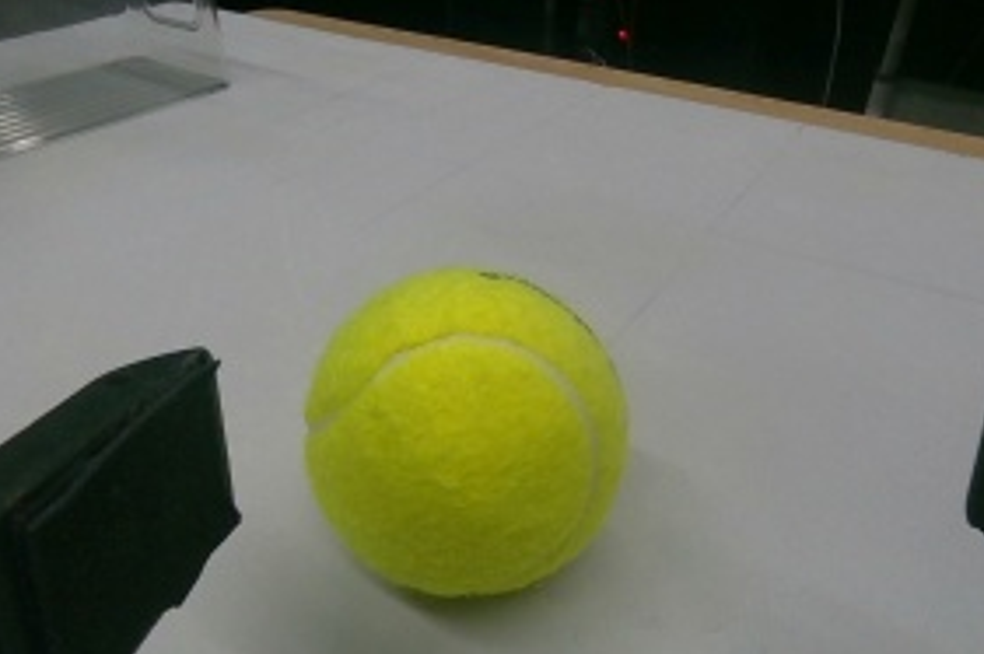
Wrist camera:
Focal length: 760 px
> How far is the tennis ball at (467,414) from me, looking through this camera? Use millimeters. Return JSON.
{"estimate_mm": 127}
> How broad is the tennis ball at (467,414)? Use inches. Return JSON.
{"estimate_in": 2.3}
